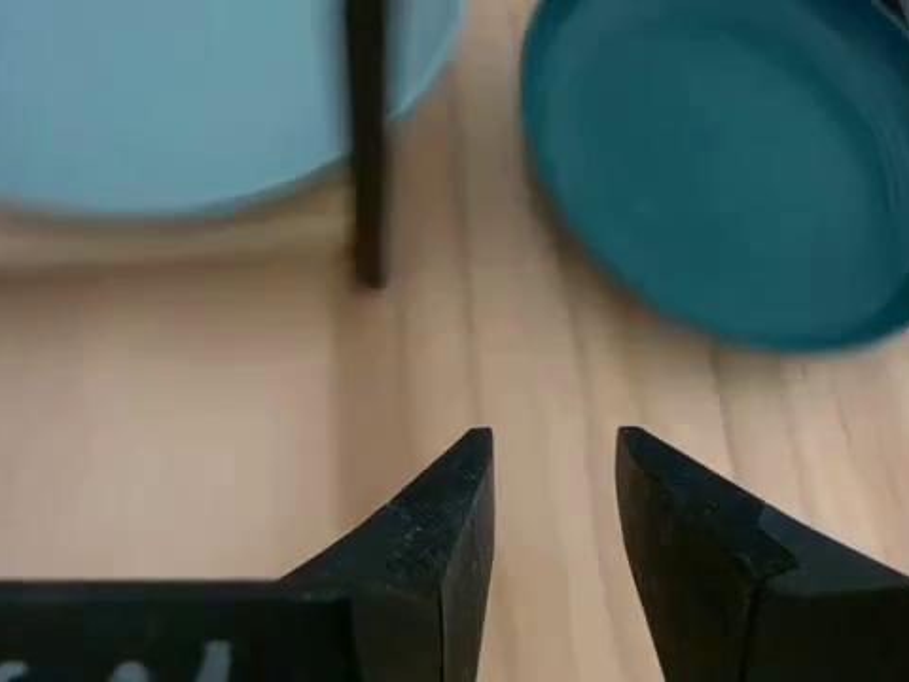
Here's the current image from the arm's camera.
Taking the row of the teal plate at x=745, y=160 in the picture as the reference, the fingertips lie below it.
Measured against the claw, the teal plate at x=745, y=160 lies right.
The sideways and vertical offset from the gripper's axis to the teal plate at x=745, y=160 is 9.9 centimetres to the right and 3.6 centimetres up.
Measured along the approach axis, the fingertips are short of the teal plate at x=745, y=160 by 19.3 centimetres.
